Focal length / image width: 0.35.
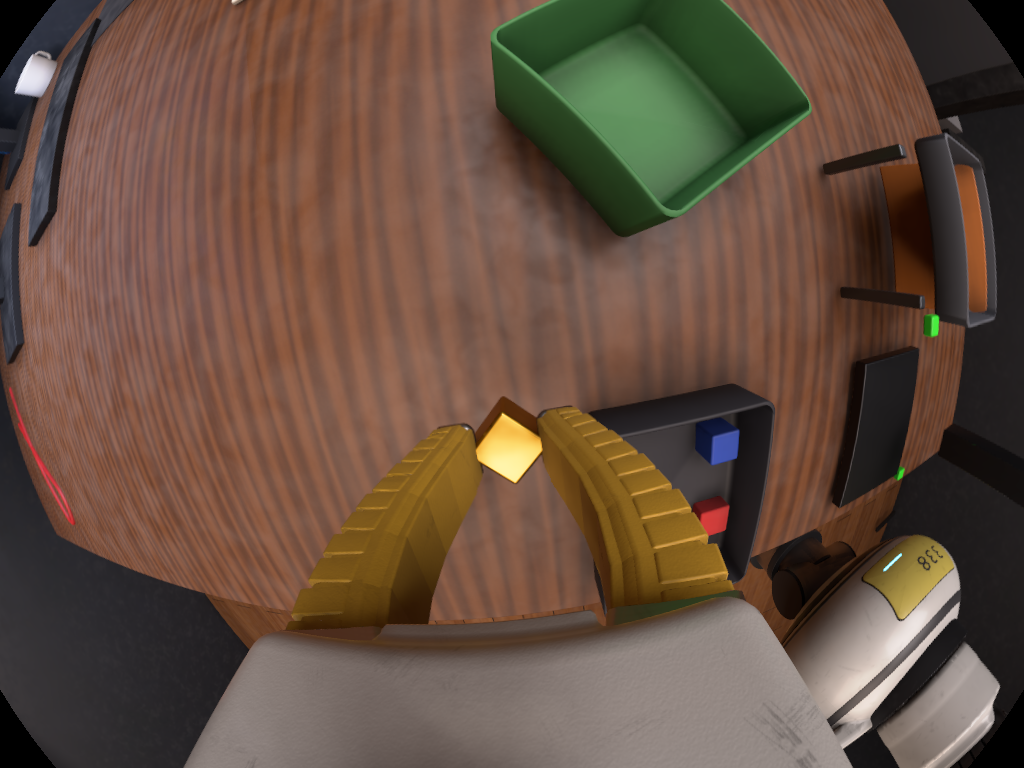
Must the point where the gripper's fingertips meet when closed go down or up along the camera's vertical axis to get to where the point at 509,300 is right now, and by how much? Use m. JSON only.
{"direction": "up", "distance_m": 0.083}

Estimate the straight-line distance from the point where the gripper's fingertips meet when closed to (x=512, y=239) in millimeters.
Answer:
131

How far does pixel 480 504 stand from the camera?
0.867 ft

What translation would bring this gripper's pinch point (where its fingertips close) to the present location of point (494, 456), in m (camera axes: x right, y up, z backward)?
(-0.007, -0.004, 0.003)

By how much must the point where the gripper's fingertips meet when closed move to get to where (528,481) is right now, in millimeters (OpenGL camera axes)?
(14, -43, -93)

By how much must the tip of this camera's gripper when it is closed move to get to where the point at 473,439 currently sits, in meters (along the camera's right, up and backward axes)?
(-0.016, 0.004, 0.005)

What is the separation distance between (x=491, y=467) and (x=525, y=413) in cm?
3.2

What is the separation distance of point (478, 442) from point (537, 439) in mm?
27

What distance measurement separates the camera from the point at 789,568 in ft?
1.300

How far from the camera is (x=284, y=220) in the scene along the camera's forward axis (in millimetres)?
207

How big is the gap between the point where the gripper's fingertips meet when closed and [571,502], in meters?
0.050

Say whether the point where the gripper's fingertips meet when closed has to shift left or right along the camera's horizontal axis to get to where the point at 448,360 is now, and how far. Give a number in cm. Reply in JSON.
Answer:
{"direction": "left", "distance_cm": 4.1}

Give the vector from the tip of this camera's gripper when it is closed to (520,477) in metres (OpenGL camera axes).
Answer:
(0.005, -0.015, 0.000)

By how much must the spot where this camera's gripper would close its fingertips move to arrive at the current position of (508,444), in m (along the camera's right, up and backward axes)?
(0.000, 0.002, 0.005)

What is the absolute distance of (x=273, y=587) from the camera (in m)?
0.301

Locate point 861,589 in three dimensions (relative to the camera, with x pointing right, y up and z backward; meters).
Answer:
(0.400, -0.235, -0.220)

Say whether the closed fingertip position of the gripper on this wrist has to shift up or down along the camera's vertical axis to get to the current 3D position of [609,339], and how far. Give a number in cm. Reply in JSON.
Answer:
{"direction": "up", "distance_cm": 5.9}

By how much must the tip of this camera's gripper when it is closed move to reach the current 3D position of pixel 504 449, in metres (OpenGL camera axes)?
(-0.002, 0.000, 0.004)

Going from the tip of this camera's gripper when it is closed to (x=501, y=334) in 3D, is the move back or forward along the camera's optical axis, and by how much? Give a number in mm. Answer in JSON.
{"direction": "forward", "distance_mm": 65}

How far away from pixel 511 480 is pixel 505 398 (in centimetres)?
4.0
